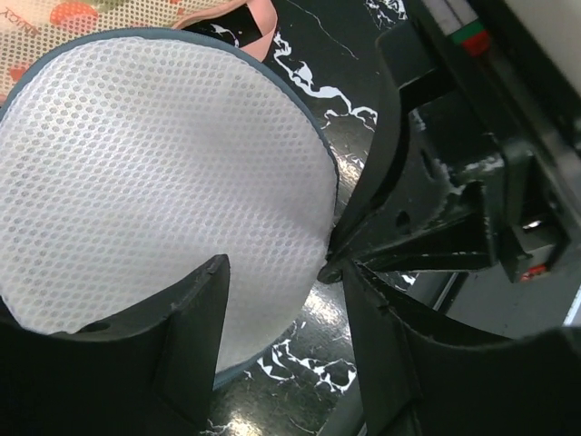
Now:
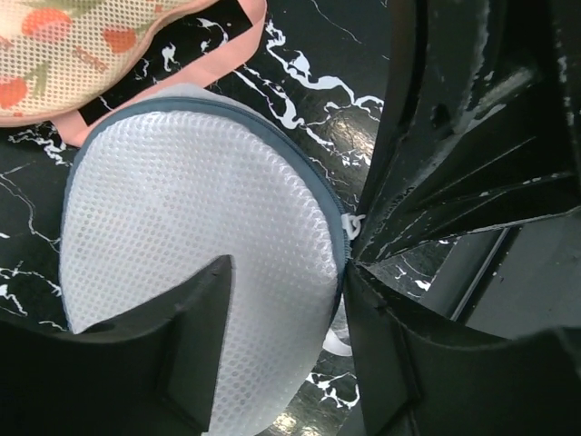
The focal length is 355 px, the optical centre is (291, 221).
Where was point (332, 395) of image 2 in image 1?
[327, 380]
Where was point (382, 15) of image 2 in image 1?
[377, 37]
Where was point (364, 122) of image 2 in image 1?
[360, 130]
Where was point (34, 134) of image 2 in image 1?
hidden
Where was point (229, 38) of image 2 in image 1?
[240, 45]
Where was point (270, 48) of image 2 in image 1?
[277, 57]
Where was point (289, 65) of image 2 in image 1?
[294, 74]
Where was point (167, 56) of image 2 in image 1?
hidden
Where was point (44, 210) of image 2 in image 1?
hidden
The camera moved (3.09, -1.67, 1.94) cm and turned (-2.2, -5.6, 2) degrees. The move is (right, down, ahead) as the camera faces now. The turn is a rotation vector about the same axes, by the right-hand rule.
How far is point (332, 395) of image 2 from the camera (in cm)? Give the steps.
Match in image 1: (327, 380)
Lens distortion: small
With the camera's turn undone = (327, 380) rotated by (2.2, 5.6, -2) degrees = (367, 364)
Shift in x = 367 - 332 = 35 px
Pixels from centre = 367 - 291 = 76 px
Depth = (focal length * move right - pixels from centre * move ahead) / shift = (355 * 3.09 - 76 * 1.94) / 35 = (1096.95 - 147.44) / 35 = 949.51 / 35 = 27.1 cm
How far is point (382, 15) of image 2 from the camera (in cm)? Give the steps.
Match in image 1: (377, 37)
Lens distortion: small
With the camera's turn undone = (377, 37) rotated by (2.2, 5.6, -2) degrees = (410, 10)
Shift in x = 410 - 382 = 28 px
Pixels from centre = 410 - 291 = 119 px
Depth = (focal length * move right - pixels from centre * move ahead) / shift = (355 * 3.09 - 119 * 1.94) / 28 = (1096.95 - 230.86) / 28 = 866.09 / 28 = 30.9 cm
